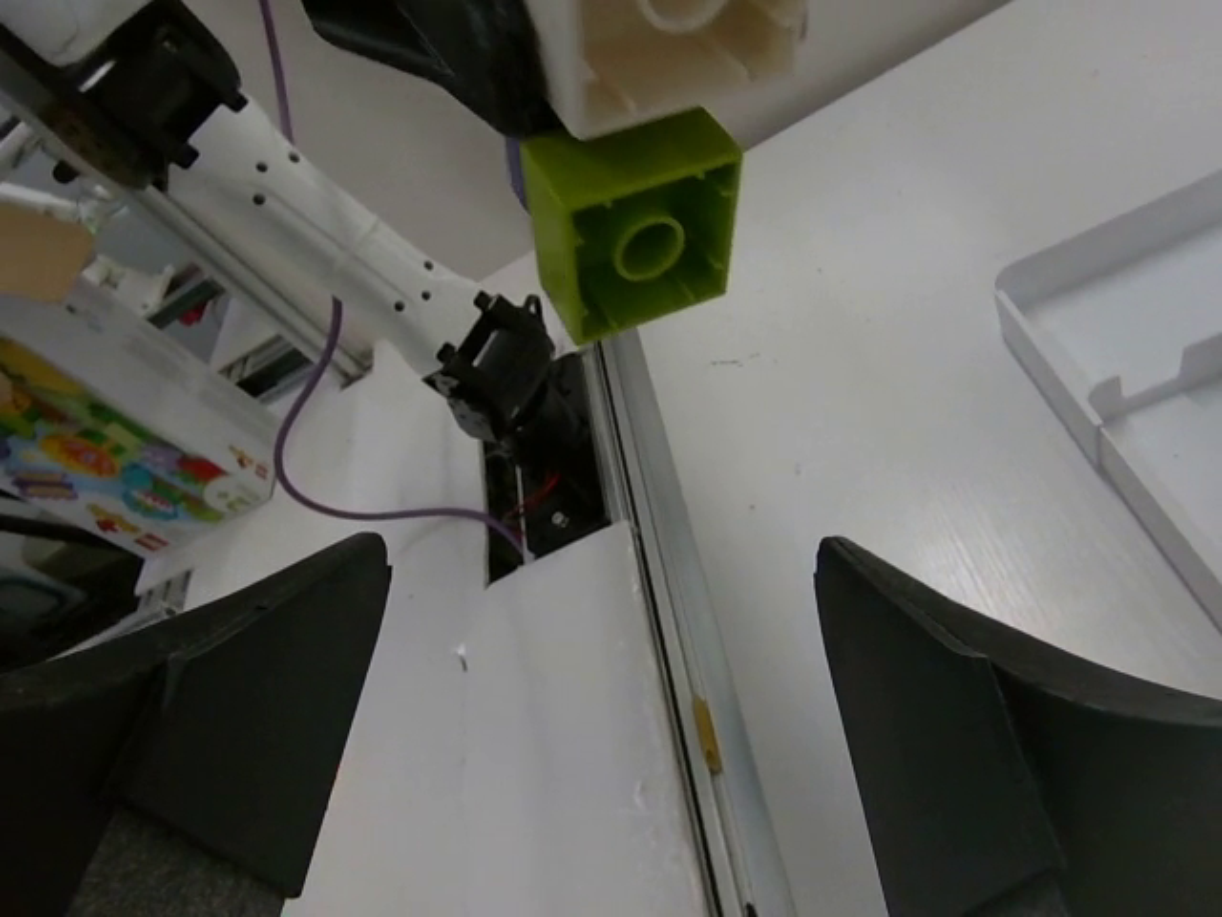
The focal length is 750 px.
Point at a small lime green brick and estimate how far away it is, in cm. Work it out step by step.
Position in the image: (631, 205)
Opposite edges: (536, 243), (734, 211)
Apparent size = √((734 - 536)² + (243 - 211)²) = 201 px
Physical size ≈ 3.3 cm
Distance from the camera = focal length · physical size / apparent size = 750 · 3.3 / 201 = 12.3 cm
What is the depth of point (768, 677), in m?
0.439
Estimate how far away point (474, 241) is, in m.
0.804
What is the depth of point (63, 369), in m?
0.649
